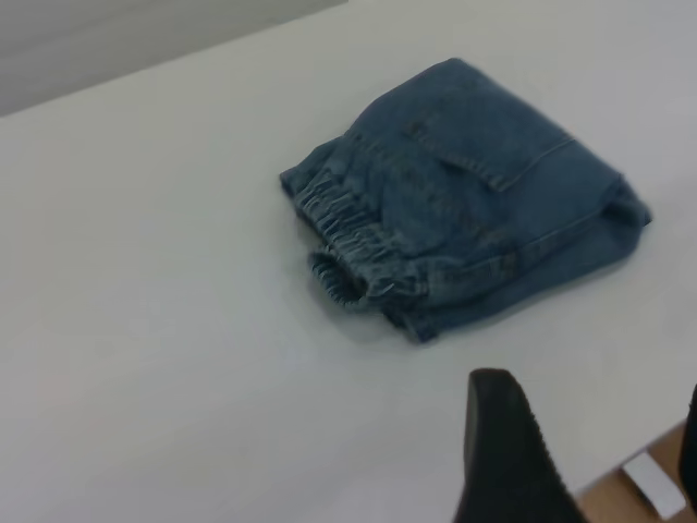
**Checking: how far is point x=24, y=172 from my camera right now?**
Maybe 59.9 cm.

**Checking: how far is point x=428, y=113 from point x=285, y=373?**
Looks like 25.6 cm.

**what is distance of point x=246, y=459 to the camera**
Maybe 44.6 cm.

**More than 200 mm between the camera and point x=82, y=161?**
Yes.

